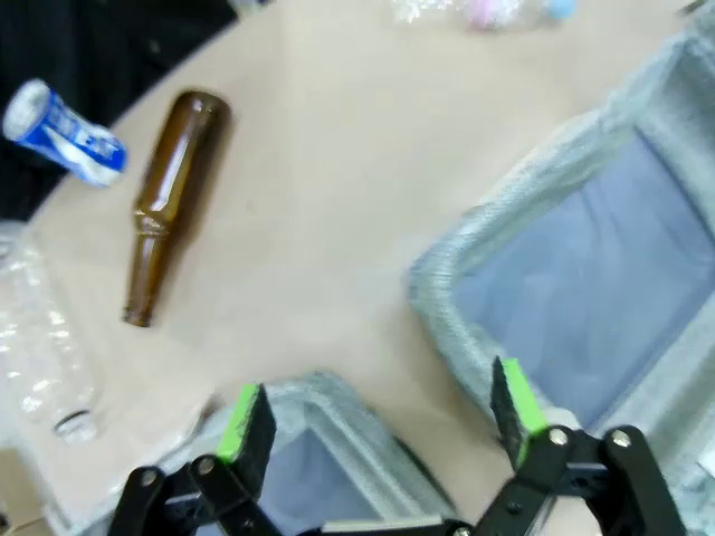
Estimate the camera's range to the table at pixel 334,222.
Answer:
Depth: 12.4 in.
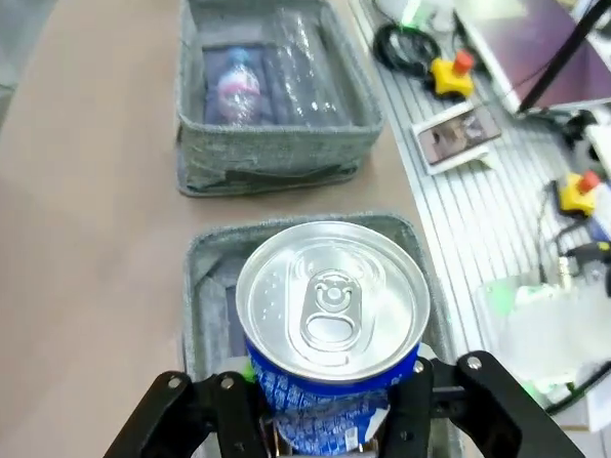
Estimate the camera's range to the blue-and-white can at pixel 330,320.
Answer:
Depth: 3.8 in.
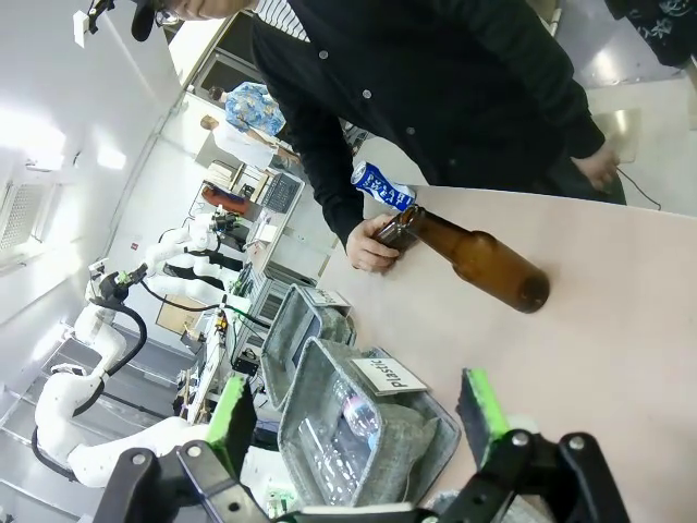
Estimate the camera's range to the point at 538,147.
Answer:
Depth: 25.2 in.
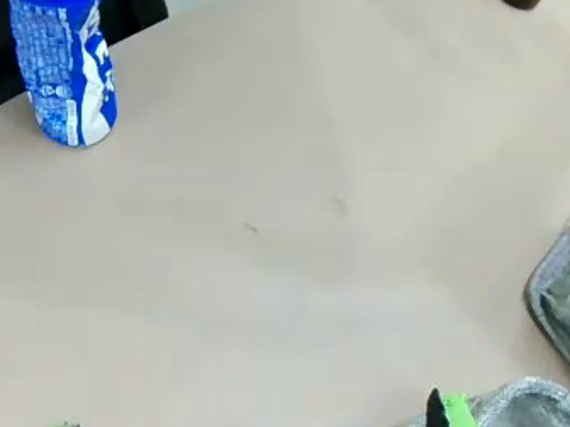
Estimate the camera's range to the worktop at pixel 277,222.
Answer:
Depth: 14.6 in.
